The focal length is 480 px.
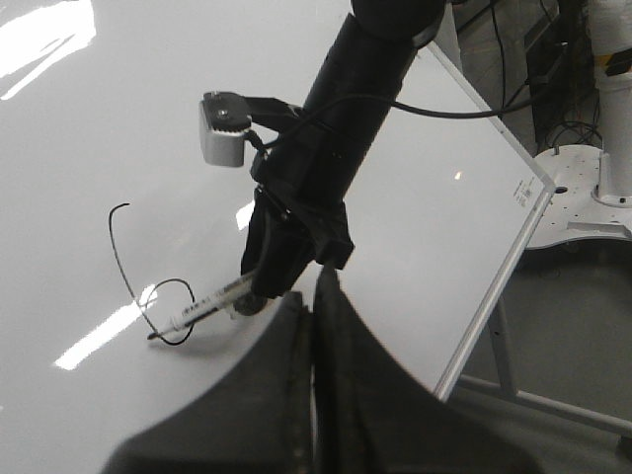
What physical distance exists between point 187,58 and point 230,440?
503 mm

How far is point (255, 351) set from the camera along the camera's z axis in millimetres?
89

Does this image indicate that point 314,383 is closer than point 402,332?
Yes

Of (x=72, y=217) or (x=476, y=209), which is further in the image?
(x=476, y=209)

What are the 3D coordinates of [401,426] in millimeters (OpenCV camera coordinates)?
(11, 27, 63)

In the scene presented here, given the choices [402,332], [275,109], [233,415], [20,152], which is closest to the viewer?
[233,415]

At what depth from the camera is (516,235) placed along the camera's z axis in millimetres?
685

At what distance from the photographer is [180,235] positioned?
1.433ft

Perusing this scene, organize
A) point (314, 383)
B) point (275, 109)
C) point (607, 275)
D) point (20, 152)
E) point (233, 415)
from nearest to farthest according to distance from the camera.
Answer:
point (233, 415) → point (314, 383) → point (275, 109) → point (20, 152) → point (607, 275)

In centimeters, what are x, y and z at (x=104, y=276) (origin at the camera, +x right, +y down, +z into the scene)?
(-17.2, 4.9, 39.3)

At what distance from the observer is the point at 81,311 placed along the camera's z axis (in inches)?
14.80

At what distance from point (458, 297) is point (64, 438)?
16.78 inches

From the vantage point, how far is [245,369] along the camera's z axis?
81mm

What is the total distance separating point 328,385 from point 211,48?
1.635 feet

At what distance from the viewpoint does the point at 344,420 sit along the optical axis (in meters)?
0.069

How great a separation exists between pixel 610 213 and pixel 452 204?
4.331 ft

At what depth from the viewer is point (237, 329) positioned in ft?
1.415

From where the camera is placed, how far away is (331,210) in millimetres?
333

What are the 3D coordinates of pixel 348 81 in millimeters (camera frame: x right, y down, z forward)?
(20, -85, 307)

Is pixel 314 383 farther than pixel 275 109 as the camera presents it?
No

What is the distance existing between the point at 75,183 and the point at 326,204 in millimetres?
221

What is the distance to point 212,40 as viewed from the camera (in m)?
0.532

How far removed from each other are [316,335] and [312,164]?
222 millimetres
